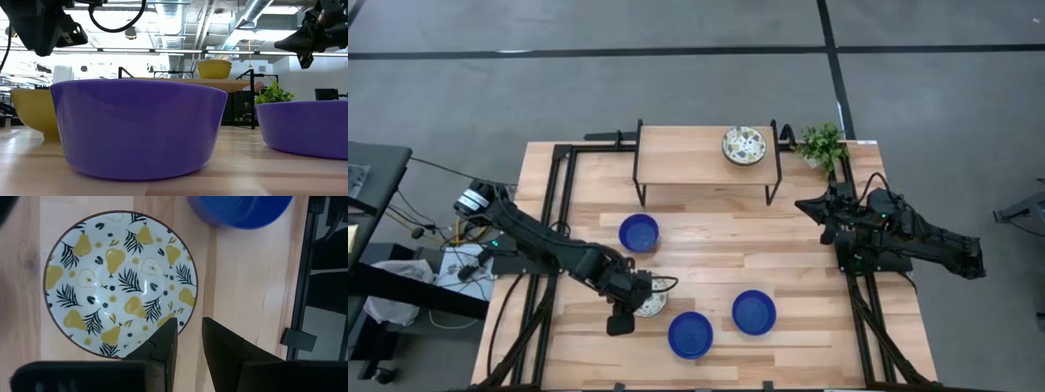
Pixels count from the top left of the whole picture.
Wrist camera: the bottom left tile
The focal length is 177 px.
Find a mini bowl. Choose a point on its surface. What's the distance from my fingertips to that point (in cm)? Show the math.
Where the fingertips would meet: pixel (191, 326), depth: about 11.0 cm
Mini bowl: pixel (117, 282), depth: about 19.0 cm
Forward = object depth - fingertip depth = 19.0 - 11.0 = 8.0 cm
Right of the fingertips: about -7.2 cm
Down from the fingertips: about -3.3 cm
Distance = sqrt(forward^2 + right^2 + down^2) = sqrt(8.0^2 + (-7.2)^2 + (-3.3)^2) = 11.3 cm
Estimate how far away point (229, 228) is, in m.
0.22
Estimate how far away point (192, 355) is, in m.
0.23
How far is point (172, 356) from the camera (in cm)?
7.3
